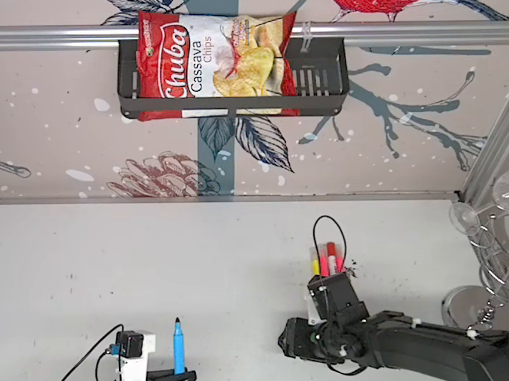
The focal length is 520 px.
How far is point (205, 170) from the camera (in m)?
1.23
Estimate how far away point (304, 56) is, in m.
0.95
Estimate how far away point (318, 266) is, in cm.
109.8
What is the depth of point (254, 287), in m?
1.07
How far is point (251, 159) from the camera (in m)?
1.21
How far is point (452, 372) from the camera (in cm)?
55.4
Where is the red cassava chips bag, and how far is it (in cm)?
(188, 65), 89.9 cm
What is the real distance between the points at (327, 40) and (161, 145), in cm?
42.0
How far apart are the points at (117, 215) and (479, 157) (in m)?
0.85
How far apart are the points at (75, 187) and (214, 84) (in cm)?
49.8
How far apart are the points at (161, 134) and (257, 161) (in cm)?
23.3
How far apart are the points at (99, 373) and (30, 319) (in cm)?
37.8
